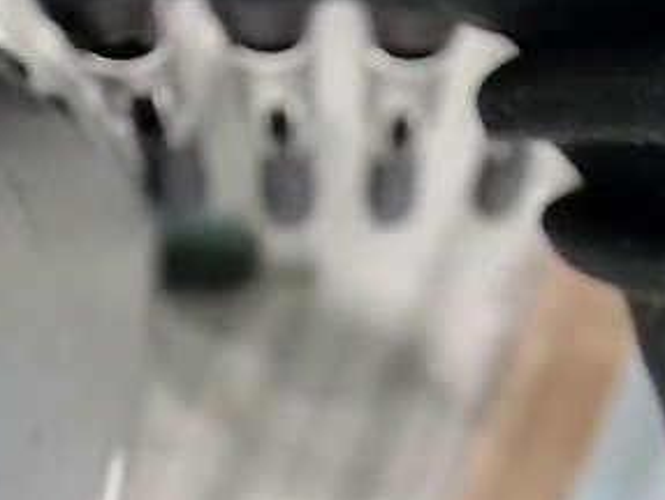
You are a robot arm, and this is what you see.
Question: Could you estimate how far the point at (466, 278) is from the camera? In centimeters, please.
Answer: 60.6 centimeters

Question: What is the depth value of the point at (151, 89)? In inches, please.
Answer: 5.1 inches

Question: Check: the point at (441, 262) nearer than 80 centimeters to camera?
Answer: yes

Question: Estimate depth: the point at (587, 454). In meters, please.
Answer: 0.449 meters

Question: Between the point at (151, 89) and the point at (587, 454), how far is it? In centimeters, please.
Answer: 40.8 centimeters

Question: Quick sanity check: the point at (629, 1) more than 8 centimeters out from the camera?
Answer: no

